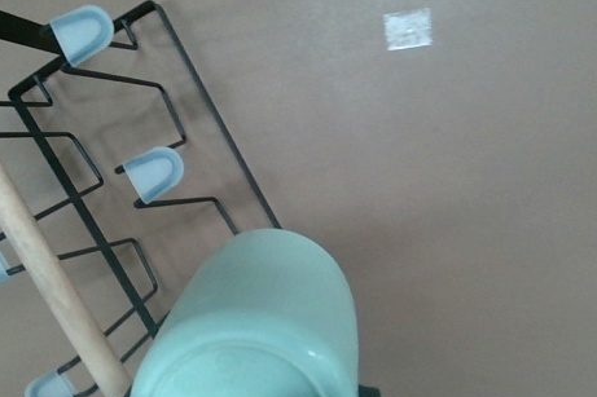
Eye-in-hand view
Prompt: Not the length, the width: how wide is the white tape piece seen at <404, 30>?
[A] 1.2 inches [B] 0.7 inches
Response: [A] 1.2 inches

